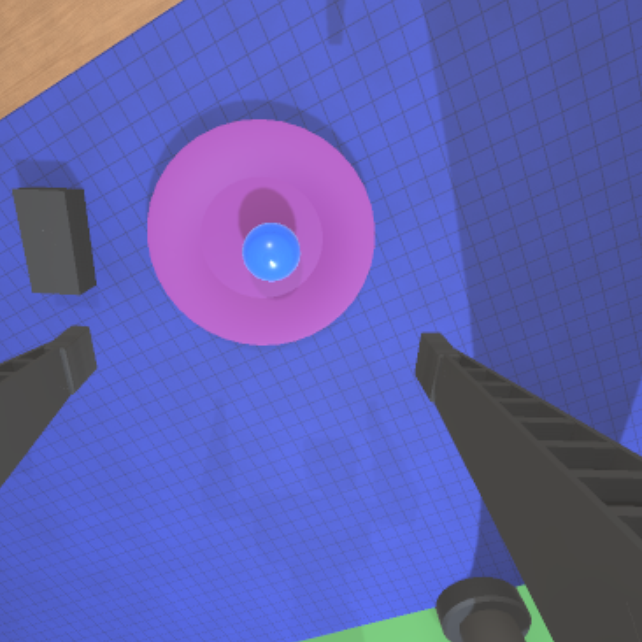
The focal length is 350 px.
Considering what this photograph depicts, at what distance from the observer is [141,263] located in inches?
9.82

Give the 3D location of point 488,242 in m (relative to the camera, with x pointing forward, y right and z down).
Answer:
(0.268, 0.118, -0.062)

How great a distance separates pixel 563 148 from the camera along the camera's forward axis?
0.244m

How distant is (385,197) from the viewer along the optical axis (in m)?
0.246

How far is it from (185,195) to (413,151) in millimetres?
159

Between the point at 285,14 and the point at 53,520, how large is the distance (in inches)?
19.67

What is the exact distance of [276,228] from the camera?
8.52 inches

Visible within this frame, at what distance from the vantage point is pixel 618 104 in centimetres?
23.6

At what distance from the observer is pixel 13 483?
33.2 centimetres

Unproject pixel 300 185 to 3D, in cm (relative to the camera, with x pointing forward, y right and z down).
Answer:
(23.1, -1.7, -9.7)

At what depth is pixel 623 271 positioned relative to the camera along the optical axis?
28.7 centimetres

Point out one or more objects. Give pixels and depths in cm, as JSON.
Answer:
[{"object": "ball", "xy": [271, 251], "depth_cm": 21.2}, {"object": "block", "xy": [55, 239], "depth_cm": 21.4}, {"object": "plate", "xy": [249, 193], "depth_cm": 23.2}]

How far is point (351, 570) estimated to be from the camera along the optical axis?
1.353 feet
